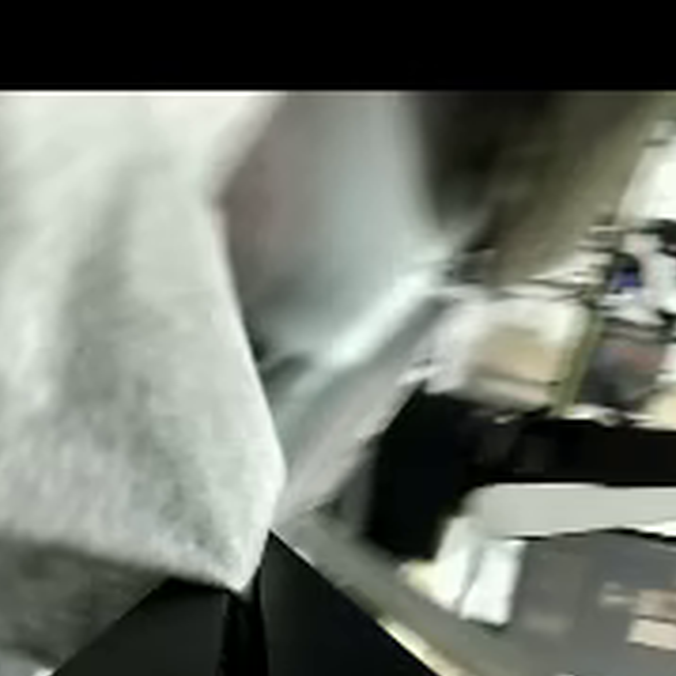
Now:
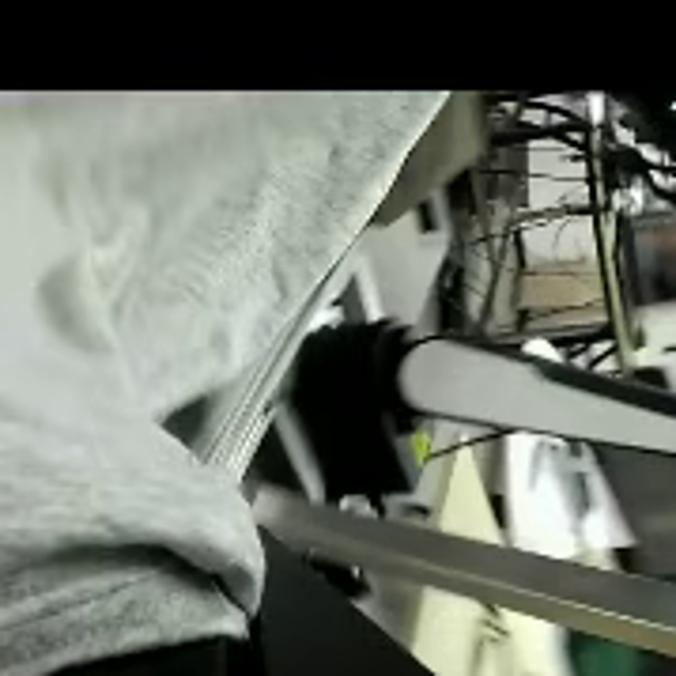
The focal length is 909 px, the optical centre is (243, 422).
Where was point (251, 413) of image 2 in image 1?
[351, 447]
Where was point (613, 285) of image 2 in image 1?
[564, 379]
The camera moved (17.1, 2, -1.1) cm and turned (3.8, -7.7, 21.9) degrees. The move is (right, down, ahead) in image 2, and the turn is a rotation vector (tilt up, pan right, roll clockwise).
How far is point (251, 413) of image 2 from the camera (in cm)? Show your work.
Same point in image 1: (351, 447)
Lens distortion: small
Without the rotation = (351, 447) rotated by (-3.8, 7.7, -21.9) degrees = (488, 441)
Parallax in x = 488 − 251 = 237 px
Pixels from centre = 488 − 243 = 245 px
Depth = (focal length × move right − pixels from centre × move ahead) ÷ parallax = (909 × 17.1 − 245 × (-1.1)) ÷ 237 = (15543.9 − (-269.5)) ÷ 237 = 15813.4 ÷ 237 = 66.7 cm
